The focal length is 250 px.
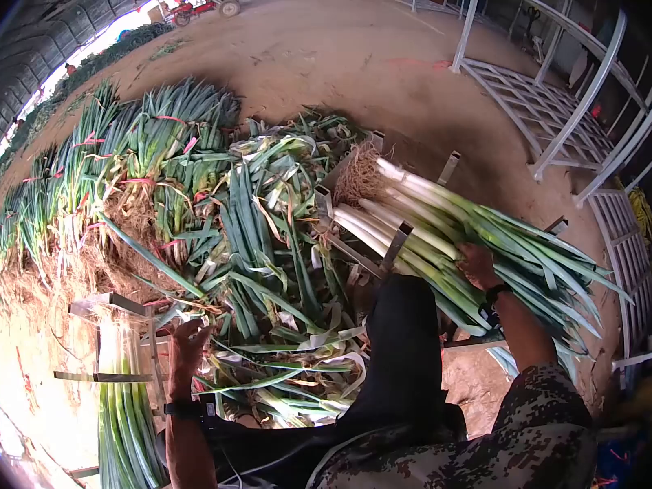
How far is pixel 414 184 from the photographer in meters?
0.70

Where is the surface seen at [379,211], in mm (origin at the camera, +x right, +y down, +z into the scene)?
(157, -96, 723)

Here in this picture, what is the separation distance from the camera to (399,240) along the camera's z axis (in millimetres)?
514

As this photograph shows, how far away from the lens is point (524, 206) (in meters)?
1.04

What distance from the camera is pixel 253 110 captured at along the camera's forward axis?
130.9 cm

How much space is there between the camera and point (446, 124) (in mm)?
1330

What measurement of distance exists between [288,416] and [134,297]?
837 millimetres

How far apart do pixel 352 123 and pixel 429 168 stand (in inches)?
17.91

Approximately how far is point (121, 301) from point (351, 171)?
87.0cm

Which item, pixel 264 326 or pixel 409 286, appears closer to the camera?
pixel 409 286

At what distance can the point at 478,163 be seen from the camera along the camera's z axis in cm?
114.7

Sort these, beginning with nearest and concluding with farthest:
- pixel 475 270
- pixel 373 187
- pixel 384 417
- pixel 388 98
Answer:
pixel 384 417, pixel 475 270, pixel 373 187, pixel 388 98

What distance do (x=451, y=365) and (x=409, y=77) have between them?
1.89 m

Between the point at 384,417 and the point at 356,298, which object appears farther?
the point at 356,298

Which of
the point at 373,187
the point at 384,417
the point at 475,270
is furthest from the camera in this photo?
the point at 373,187

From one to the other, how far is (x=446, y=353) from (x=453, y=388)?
0.461ft

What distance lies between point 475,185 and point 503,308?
2.984ft

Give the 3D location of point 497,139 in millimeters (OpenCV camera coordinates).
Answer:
(1196, -720, 1320)

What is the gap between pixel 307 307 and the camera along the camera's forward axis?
2.557 feet

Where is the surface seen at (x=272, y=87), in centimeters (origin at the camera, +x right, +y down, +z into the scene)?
(-36.4, -109.4, 146.1)

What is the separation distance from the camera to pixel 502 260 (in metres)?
0.58

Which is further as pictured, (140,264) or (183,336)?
(140,264)

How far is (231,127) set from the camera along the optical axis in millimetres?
1204
